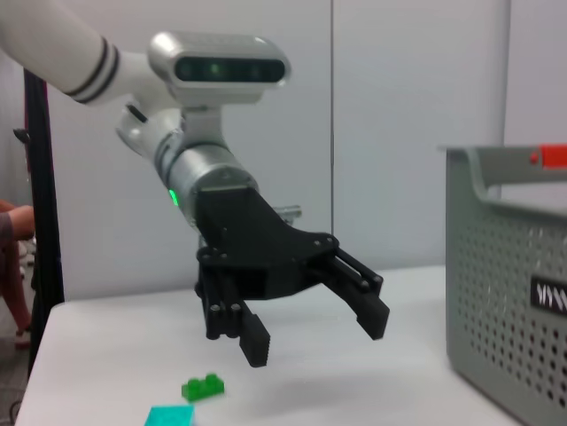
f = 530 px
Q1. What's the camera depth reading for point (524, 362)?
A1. 14.9 inches

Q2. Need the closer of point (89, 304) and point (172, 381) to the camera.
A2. point (172, 381)

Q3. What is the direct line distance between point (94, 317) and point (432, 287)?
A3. 17.3 inches

